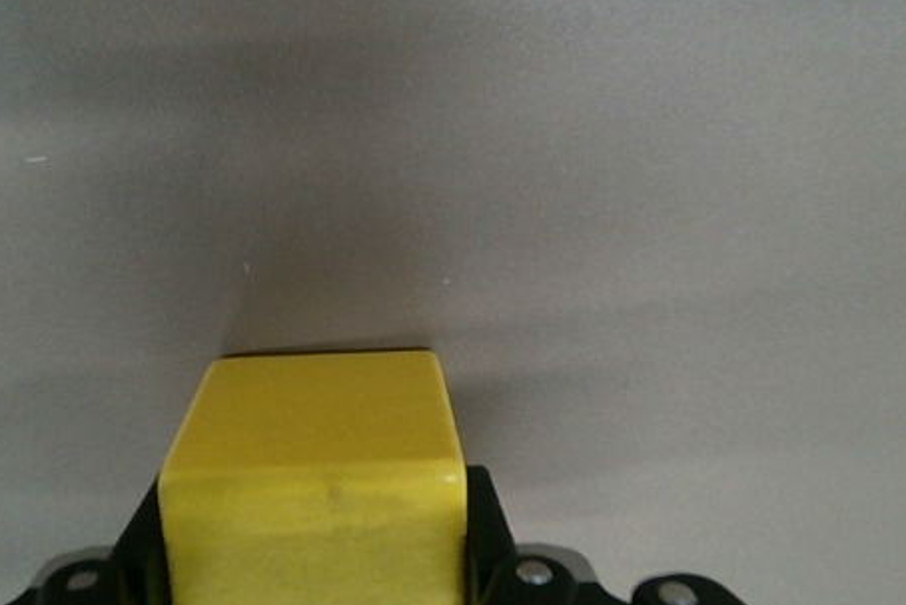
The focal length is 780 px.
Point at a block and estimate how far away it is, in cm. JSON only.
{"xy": [314, 520], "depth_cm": 12.3}
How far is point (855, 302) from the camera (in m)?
0.17
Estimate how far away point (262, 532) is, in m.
0.12
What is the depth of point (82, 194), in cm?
15.5
